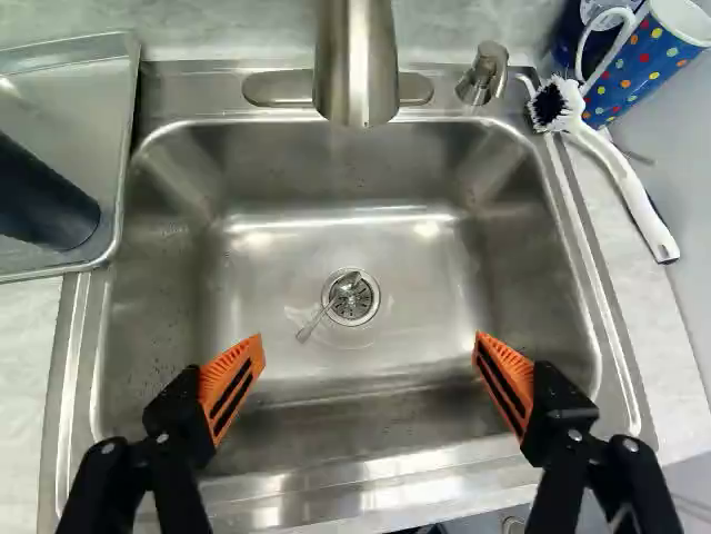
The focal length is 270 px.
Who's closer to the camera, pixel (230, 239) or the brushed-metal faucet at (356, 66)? the brushed-metal faucet at (356, 66)
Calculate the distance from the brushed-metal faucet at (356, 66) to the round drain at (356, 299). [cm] about 41.7cm
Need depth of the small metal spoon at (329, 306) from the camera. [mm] about 515mm
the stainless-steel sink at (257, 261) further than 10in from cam yes
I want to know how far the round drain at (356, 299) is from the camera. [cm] about 52.5cm
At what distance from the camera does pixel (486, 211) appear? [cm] about 49.4cm
